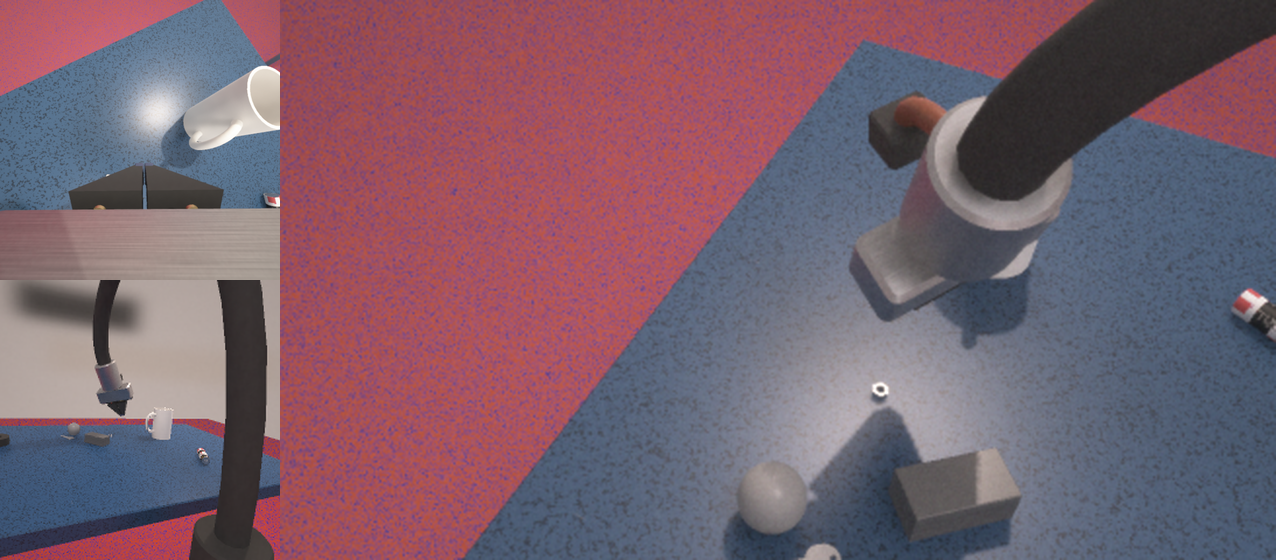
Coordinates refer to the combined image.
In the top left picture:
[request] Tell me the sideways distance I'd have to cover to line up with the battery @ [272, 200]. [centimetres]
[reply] right by 23 centimetres
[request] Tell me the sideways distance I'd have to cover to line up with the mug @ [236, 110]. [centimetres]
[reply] right by 9 centimetres
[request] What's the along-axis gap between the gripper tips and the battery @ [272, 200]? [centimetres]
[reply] 8 centimetres
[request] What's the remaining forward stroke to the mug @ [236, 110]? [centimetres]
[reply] 3 centimetres
